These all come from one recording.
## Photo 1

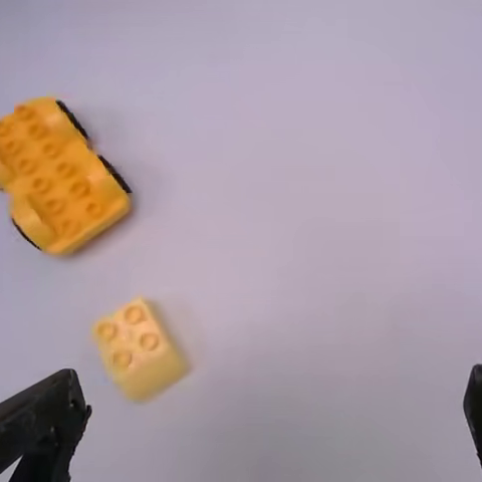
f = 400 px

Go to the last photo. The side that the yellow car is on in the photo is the left.
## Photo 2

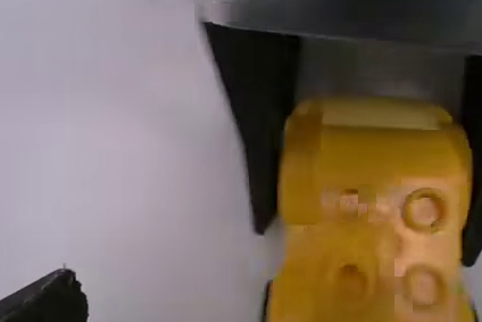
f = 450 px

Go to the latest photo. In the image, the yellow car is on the right.
